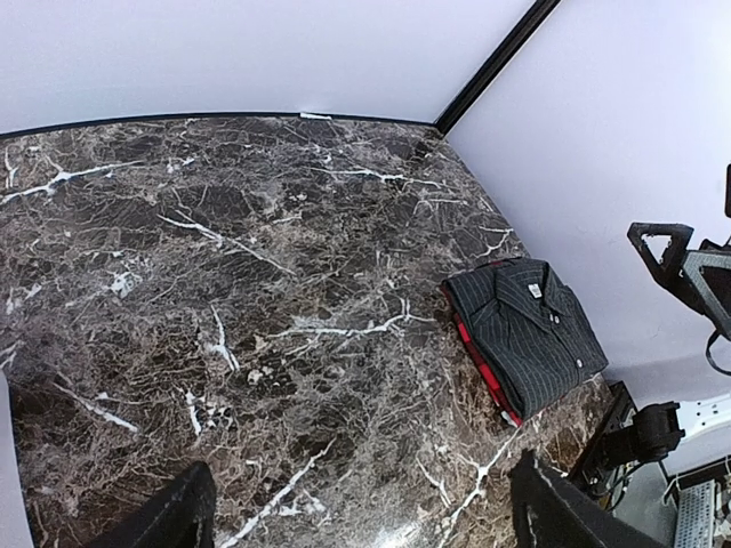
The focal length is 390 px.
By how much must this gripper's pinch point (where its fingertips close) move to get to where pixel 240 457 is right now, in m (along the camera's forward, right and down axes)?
(0.215, -0.103, 0.104)

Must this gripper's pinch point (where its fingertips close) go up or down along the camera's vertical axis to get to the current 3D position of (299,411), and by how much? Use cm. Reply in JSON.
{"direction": "down", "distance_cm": 7.6}

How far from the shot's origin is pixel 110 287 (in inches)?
12.81

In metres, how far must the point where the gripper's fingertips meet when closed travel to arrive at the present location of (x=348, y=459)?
0.288

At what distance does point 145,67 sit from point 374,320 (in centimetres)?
44.2

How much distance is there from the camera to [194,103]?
51.3 centimetres

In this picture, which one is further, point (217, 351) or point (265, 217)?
point (265, 217)

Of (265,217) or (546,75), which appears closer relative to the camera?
(265,217)

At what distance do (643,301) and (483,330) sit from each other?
0.425 meters

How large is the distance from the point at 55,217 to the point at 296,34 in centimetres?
40.9

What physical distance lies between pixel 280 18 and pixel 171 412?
0.503m

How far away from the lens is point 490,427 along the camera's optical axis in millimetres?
455

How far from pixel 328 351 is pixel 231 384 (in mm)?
112

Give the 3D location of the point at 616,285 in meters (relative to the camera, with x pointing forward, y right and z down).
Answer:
(0.674, 0.529, 0.021)

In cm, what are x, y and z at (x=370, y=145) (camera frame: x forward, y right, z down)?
(66.3, 2.7, -22.8)

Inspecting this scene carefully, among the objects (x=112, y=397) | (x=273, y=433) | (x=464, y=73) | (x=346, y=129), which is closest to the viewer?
(x=112, y=397)

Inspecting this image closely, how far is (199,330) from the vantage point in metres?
0.351

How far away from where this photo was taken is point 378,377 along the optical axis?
0.421m

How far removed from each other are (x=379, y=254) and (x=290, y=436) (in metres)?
0.273

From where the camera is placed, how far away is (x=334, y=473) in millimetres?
339

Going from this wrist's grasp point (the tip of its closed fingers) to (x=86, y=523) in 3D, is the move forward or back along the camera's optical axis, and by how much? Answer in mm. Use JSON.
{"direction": "forward", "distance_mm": 119}

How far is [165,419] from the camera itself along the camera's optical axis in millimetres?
293

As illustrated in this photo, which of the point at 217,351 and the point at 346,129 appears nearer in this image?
the point at 217,351

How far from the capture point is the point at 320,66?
577 mm

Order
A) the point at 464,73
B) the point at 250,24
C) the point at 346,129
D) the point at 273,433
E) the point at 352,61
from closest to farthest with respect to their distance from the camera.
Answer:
the point at 273,433 → the point at 250,24 → the point at 352,61 → the point at 346,129 → the point at 464,73

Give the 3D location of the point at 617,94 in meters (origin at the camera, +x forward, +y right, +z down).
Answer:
(0.585, 0.507, -0.351)

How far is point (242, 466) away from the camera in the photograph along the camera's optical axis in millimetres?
303
